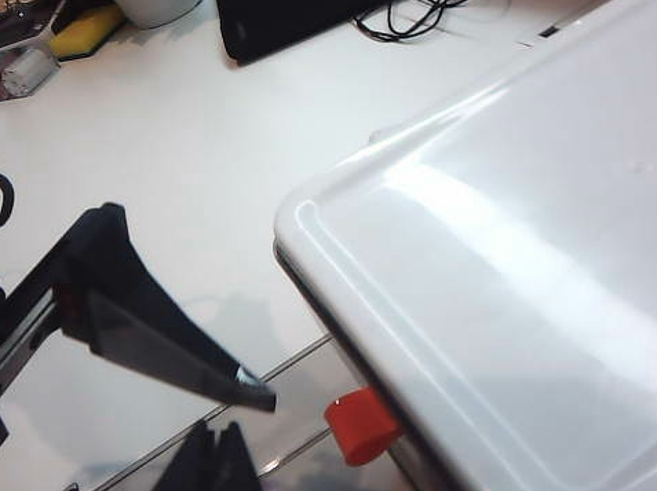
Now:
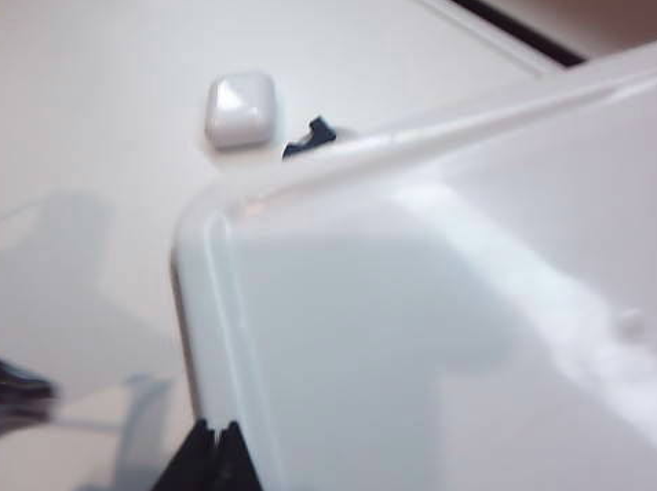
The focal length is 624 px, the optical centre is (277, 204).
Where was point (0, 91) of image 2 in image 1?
[189, 169]
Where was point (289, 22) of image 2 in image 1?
[433, 87]
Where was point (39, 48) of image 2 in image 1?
[217, 134]
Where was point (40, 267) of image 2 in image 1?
[237, 296]
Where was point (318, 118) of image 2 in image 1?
hidden
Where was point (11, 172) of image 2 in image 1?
[205, 227]
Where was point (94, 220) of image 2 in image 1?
hidden
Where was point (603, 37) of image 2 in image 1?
out of view
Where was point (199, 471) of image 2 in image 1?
on the gripper
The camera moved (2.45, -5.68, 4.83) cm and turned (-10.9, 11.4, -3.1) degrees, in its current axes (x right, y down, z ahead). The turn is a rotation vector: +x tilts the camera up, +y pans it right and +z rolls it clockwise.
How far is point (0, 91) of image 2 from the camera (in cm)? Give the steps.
Same point in image 1: (189, 169)
Lens distortion: small
Without the rotation = (189, 169) rotated by (10.9, -11.4, 3.1) degrees = (57, 33)
Shift in y = 33 - 91 = -58 px
Pixels from centre = 33 - 204 = -171 px
Depth = (focal length * move down - pixels from centre * move ahead) / shift = (624 * (-5.68) - (-171) * 4.83) / (-58) = (-3544.32 - (-825.93)) / (-58) = -2718.39 / (-58) = 46.9 cm
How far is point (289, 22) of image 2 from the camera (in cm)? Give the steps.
Same point in image 1: (433, 87)
Lens distortion: small
Without the rotation = (433, 87) rotated by (10.9, -11.4, 3.1) degrees = (320, -31)
Shift in y = -31 - 22 = -53 px
Pixels from centre = -31 - 204 = -235 px
Depth = (focal length * move down - pixels from centre * move ahead) / shift = (624 * (-5.68) - (-235) * 4.83) / (-53) = (-3544.32 - (-1135.05)) / (-53) = -2409.27 / (-53) = 45.5 cm
